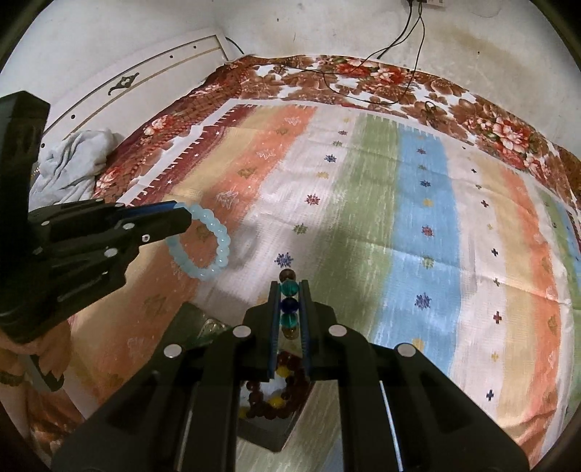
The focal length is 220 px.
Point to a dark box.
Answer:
[264, 432]

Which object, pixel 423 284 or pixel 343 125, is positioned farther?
pixel 343 125

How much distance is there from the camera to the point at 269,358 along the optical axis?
0.230 ft

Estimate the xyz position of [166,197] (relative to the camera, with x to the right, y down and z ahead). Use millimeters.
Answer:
(-240, -73, 381)

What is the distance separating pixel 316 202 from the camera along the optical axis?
0.346 m

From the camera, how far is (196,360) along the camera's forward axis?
0.216 feet

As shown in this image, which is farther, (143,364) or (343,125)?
(343,125)

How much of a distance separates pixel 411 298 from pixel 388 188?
7.71 inches

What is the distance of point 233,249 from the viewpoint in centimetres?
30.5

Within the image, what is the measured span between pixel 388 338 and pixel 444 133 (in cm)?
58.0

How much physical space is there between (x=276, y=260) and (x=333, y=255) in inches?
2.92

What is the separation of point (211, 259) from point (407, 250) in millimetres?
275

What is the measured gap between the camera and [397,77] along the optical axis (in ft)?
2.078

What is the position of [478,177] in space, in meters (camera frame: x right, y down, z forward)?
(0.434, -0.132, 0.364)

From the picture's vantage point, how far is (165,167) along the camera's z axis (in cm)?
44.2

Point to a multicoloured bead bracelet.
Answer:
(289, 307)

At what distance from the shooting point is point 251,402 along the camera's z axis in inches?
7.33

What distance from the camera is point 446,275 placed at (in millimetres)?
254
